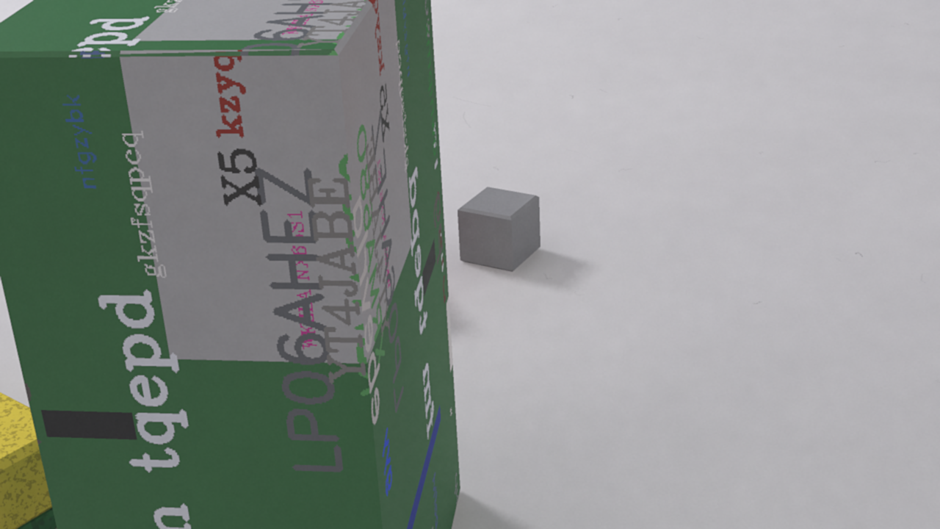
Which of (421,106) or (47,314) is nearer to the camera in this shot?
(47,314)

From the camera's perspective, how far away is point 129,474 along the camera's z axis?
26.3 centimetres

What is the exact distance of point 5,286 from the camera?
247mm

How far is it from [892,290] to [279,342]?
11.04 inches

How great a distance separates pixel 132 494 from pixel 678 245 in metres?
0.28

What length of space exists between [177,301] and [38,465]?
0.433ft

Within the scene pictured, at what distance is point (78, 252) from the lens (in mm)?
242

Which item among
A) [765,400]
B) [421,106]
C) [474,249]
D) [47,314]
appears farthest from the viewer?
[474,249]

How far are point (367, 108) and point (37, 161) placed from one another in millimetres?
58

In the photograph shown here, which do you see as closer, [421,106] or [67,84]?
[67,84]

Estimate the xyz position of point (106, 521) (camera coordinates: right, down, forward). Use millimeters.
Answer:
(-72, 51, 269)

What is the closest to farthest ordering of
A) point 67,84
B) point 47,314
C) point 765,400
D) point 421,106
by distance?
point 67,84 → point 47,314 → point 421,106 → point 765,400

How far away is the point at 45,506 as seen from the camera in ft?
1.17

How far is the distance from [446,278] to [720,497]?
0.10 metres

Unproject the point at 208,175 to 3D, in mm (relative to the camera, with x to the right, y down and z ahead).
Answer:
(-45, -15, 231)

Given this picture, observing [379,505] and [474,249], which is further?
[474,249]

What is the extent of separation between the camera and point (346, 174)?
8.98 inches

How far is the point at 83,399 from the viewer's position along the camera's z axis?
0.26 m

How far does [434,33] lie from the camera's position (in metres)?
0.75

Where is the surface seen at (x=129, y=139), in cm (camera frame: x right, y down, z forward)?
(-5.8, -2.1, 23.0)

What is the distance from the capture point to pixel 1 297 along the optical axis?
488mm

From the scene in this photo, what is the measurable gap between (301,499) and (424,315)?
0.06m

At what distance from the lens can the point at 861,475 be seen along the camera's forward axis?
0.37m
